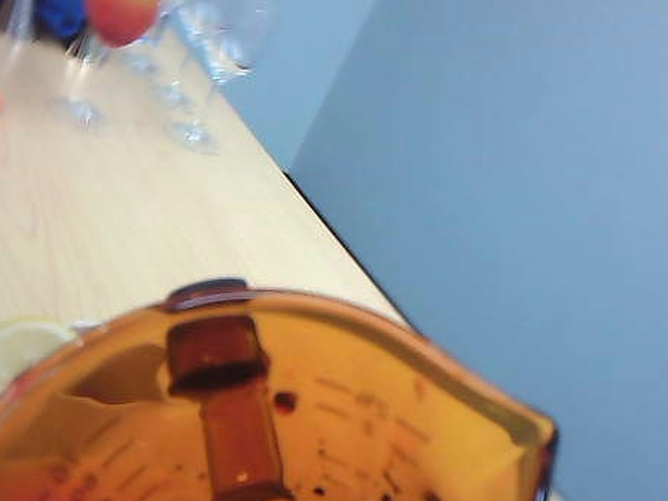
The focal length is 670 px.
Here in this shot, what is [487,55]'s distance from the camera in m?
2.043

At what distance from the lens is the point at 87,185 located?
0.679 m

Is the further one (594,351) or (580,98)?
(580,98)

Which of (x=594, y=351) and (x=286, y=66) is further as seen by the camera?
(x=286, y=66)

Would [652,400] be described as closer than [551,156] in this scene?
Yes

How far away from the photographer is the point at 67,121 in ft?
2.512

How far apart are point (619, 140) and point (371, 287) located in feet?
3.712

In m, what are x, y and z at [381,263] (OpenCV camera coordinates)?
(0.163, 0.046, 2.315)

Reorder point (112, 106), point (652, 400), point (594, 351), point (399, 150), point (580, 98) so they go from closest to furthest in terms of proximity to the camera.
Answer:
point (112, 106)
point (652, 400)
point (594, 351)
point (580, 98)
point (399, 150)

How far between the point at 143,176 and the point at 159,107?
0.201 metres

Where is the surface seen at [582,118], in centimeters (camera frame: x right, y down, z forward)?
(63.6, -33.8, 175.6)

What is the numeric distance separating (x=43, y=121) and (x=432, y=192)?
1.544m

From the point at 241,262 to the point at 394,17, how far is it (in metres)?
1.905

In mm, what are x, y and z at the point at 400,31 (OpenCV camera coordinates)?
(230, -748, 2365)

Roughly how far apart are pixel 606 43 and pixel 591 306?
26.20 inches

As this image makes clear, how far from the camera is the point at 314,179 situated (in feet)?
8.793

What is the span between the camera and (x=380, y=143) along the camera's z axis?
7.822 feet

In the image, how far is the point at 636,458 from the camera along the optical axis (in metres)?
1.514

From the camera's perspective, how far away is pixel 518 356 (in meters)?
1.805

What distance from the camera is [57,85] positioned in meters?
0.826

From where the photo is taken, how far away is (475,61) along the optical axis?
2078 millimetres

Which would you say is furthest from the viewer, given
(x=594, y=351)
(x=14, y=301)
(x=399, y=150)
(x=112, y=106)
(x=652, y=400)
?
(x=399, y=150)

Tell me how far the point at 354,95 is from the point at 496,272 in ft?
3.188
